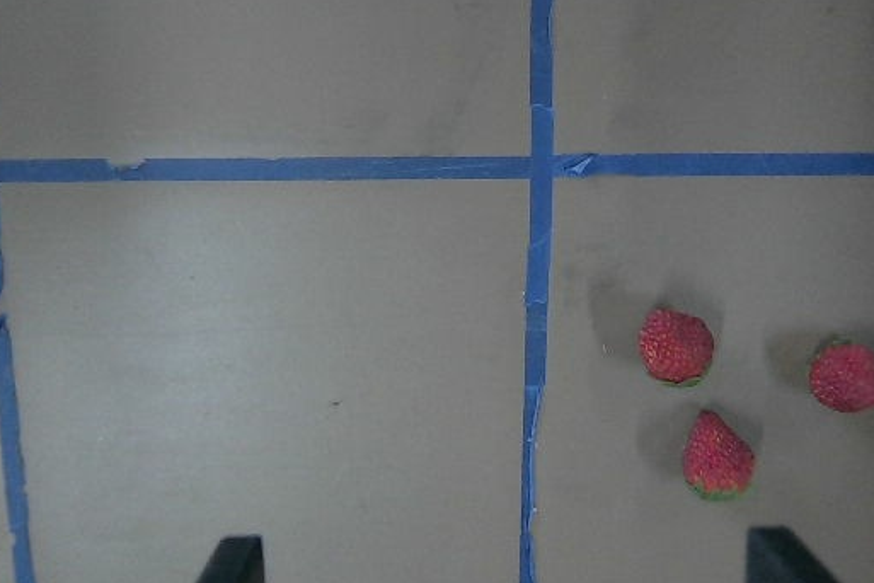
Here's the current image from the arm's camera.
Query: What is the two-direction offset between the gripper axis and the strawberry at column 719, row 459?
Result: right 0.110 m, then down 0.048 m
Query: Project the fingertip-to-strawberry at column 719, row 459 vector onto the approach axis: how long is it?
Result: 0.188 m
